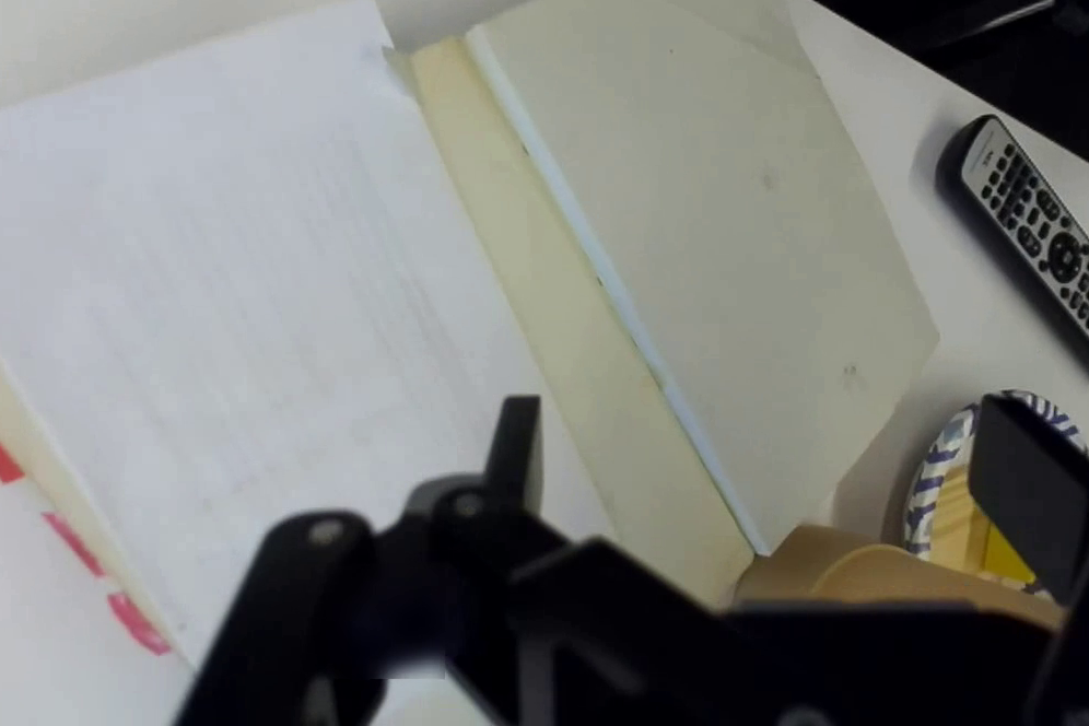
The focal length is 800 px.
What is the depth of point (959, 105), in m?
0.454
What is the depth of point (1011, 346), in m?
0.479
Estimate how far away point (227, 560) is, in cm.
24.1
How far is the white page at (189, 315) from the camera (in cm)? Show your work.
Real size ~ 13.8 cm
Endpoints: (32, 410), (440, 165)
Size in pixels = sqrt((440 - 32)**2 + (410 - 165)**2) = 476 px
Depth = focal length * real size / size in pixels = 800 * 13.8 / 476 = 23.2 cm
